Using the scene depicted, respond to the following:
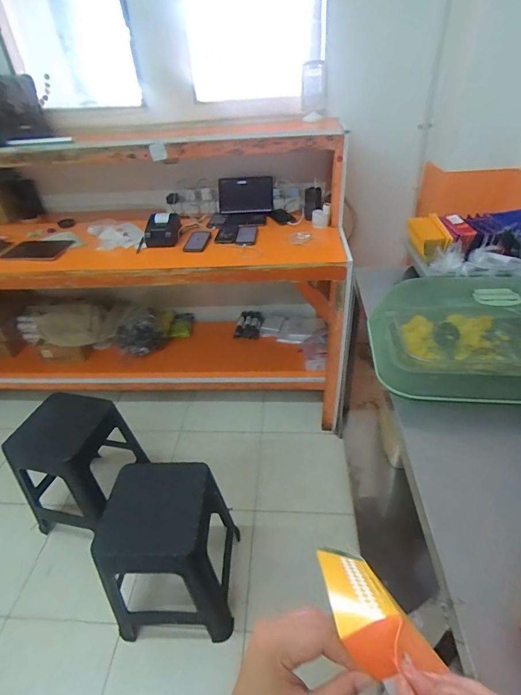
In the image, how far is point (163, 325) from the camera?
1990 mm

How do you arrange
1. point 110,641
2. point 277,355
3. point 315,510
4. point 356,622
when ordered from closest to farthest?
point 356,622, point 110,641, point 315,510, point 277,355

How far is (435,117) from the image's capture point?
60.44 inches

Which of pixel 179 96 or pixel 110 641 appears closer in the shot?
pixel 110 641

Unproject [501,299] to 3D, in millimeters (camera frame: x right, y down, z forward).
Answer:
(496, -99, 771)

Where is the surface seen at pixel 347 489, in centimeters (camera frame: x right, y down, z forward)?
(32.3, 52.6, 138.7)

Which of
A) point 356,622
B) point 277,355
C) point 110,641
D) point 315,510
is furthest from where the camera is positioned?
point 277,355

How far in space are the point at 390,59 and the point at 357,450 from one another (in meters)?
1.60

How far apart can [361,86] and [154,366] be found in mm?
1586

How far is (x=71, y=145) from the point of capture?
4.416ft

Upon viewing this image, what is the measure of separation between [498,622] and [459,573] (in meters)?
0.06

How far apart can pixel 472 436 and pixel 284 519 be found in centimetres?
88.0

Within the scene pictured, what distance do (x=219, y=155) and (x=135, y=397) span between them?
122.4 centimetres

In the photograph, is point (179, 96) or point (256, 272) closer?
point (256, 272)

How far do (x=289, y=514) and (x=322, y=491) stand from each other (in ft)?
0.50

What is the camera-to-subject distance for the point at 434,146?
1577 mm

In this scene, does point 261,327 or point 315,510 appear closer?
point 315,510

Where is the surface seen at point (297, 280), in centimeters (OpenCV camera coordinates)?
(13.2, -24.2, 135.1)

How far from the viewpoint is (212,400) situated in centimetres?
190.0

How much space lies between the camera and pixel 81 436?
1255 mm

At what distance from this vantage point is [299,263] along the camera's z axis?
137.0 centimetres

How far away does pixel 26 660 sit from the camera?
115.7 cm

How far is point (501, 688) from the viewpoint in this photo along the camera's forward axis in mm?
419
